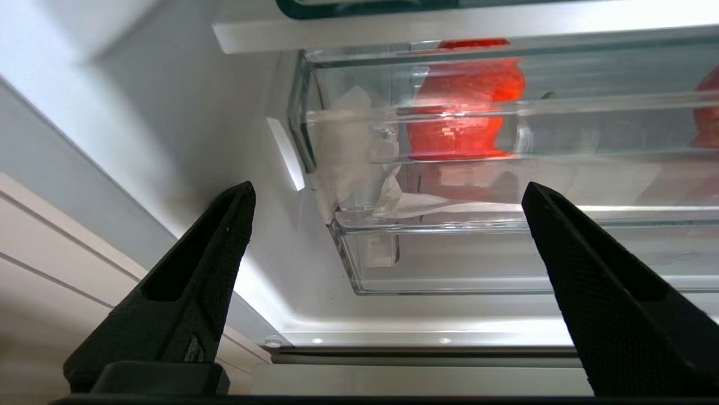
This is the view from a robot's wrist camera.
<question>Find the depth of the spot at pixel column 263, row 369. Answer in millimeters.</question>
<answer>That's 253 millimeters.</answer>
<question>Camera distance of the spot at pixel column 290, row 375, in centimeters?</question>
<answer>It's 24.9 centimeters away.</answer>
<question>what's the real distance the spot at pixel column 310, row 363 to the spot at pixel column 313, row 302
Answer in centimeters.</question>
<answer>I'd say 5.1 centimeters.</answer>
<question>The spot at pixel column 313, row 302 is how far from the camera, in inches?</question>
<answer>It's 9.3 inches away.</answer>
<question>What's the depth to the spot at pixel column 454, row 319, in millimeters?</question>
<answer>That's 242 millimeters.</answer>
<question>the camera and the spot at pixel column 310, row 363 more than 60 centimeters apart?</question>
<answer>no</answer>
